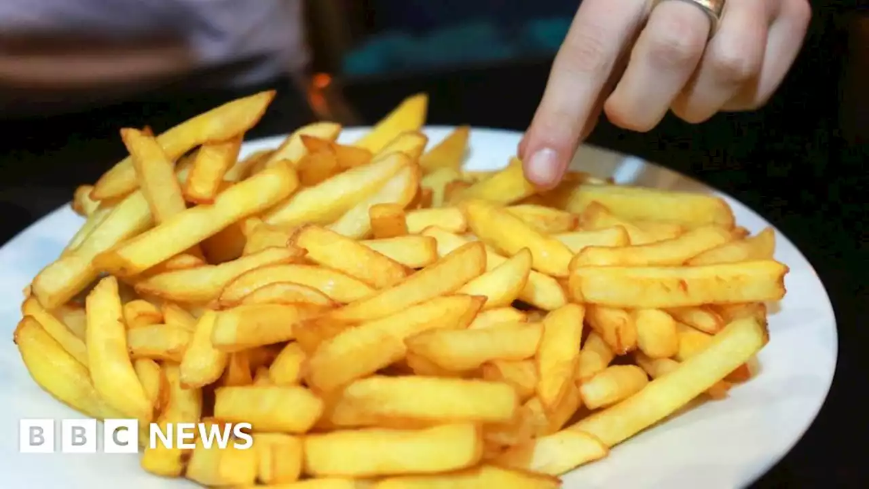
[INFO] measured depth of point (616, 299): 16 in
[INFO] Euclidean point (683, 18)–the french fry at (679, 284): 4 in
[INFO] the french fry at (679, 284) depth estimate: 16 in
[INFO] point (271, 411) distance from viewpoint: 15 in
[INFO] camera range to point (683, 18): 17 in
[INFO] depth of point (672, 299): 16 in
